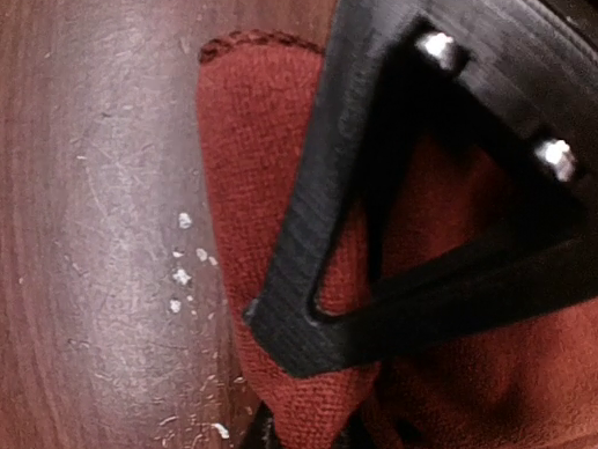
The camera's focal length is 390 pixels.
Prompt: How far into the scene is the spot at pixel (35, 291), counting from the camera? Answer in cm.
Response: Roughly 10 centimetres from the viewpoint.

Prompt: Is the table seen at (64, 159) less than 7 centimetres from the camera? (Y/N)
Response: N

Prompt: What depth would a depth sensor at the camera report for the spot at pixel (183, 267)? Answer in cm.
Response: Roughly 10 centimetres.

